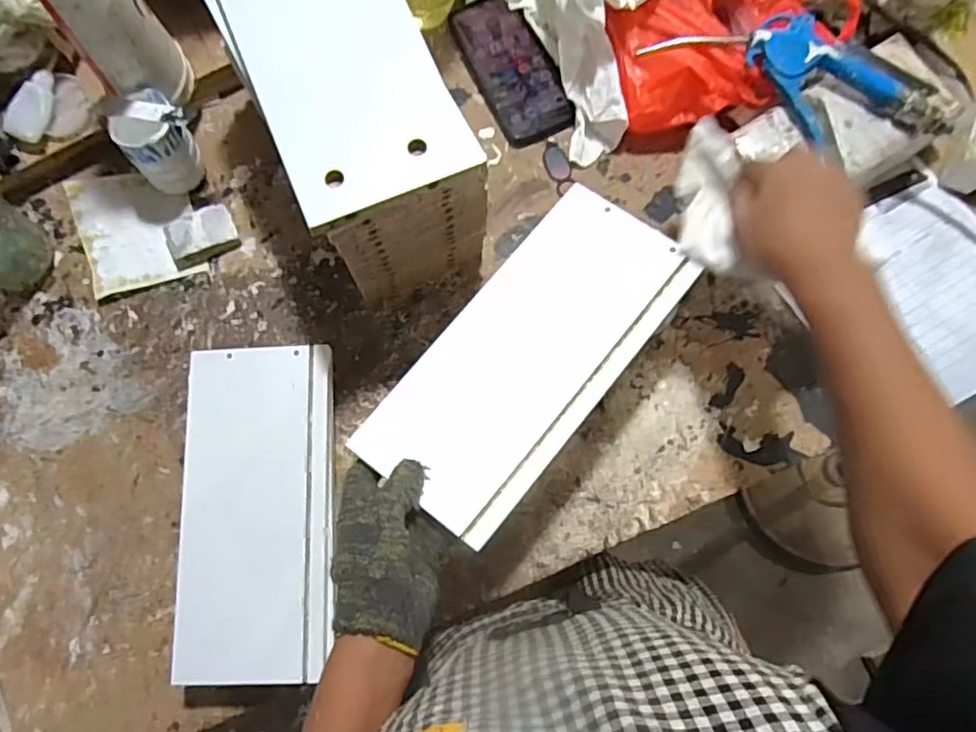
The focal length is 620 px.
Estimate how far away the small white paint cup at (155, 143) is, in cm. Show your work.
Edges: (134, 93), (185, 195)
Actual size ≈ 11.7 cm
Apparent size = √((185 − 134)² + (195 − 93)²) = 114 px
Distance = focal length × actual size / apparent size = 620 × 11.7 / 114 = 63.6 cm
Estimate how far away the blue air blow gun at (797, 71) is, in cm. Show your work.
Edges: (635, 57), (956, 112)
Actual size ≈ 31.2 cm
Apparent size = √((956 − 635)² + (112 − 57)²) = 326 px
Distance = focal length × actual size / apparent size = 620 × 31.2 / 326 = 59.3 cm
